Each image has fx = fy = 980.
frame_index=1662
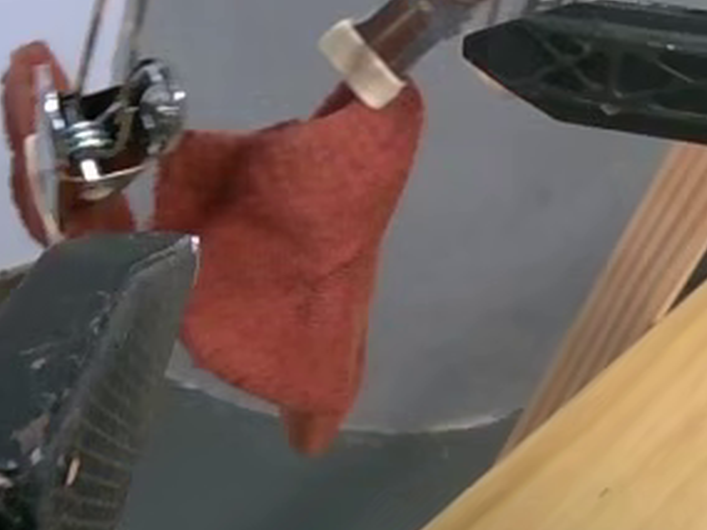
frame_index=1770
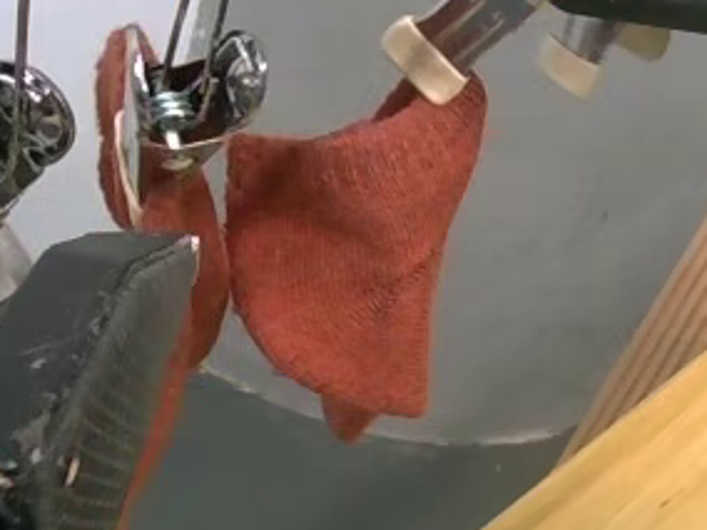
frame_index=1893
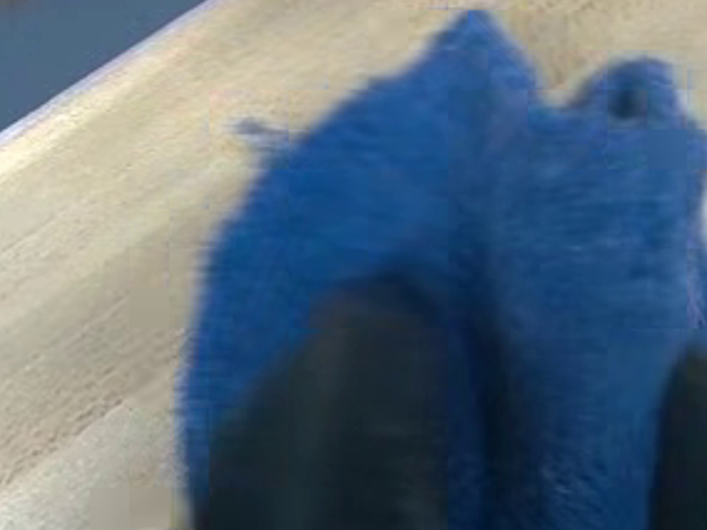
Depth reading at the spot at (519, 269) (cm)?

8.7

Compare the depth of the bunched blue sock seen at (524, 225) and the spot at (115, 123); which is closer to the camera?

bunched blue sock seen at (524, 225)

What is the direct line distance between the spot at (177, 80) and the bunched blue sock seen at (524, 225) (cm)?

8.2

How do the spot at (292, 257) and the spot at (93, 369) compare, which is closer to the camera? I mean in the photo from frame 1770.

spot at (93, 369)

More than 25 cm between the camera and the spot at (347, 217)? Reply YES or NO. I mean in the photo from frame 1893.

NO.

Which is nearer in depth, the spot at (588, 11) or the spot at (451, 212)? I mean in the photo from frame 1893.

spot at (451, 212)

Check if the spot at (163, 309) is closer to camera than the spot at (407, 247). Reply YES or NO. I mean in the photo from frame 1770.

YES.

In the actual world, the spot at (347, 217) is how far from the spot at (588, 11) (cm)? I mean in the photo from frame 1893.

7.4

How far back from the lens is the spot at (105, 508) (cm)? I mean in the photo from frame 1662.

7.8

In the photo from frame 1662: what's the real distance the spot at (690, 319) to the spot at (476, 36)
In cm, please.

42.2

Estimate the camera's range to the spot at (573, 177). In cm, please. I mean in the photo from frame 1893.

8.8

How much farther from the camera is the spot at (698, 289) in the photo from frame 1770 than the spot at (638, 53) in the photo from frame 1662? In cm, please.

36.6

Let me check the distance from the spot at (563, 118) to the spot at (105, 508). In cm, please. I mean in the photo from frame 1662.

18.7

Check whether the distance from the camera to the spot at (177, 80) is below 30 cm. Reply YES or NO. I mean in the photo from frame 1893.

YES.

